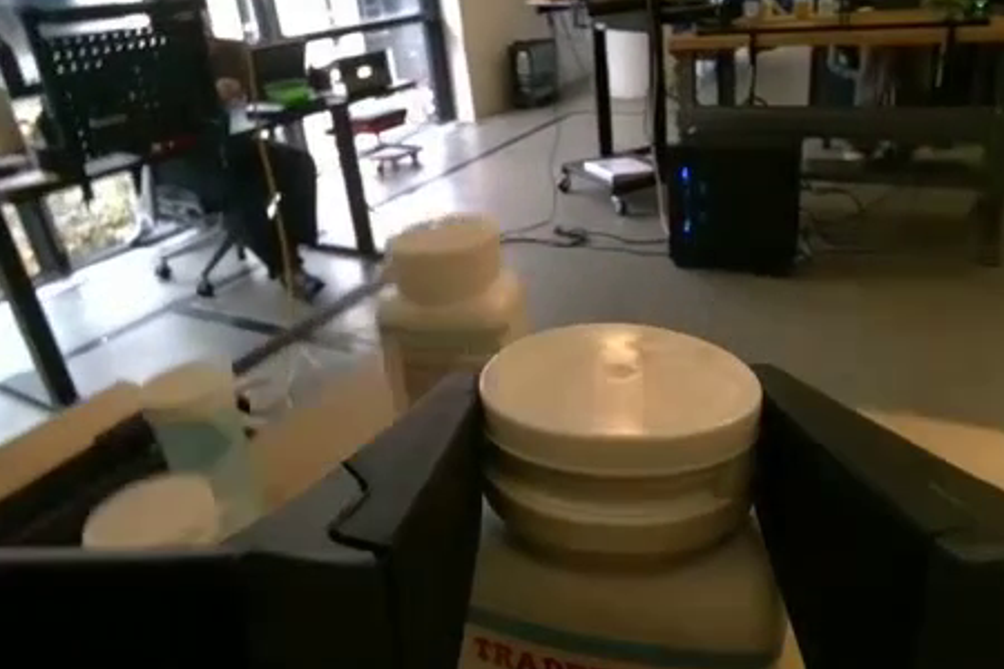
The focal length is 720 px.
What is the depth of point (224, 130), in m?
2.240
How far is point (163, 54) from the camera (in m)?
2.110
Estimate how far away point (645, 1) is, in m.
3.161
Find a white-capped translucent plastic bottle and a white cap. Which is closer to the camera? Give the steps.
White-capped translucent plastic bottle: at (621, 587), depth ≈ 8.6 cm
White cap: at (161, 511), depth ≈ 16.3 cm
Depths: 8.6 < 16.3
Closer to the camera: white-capped translucent plastic bottle
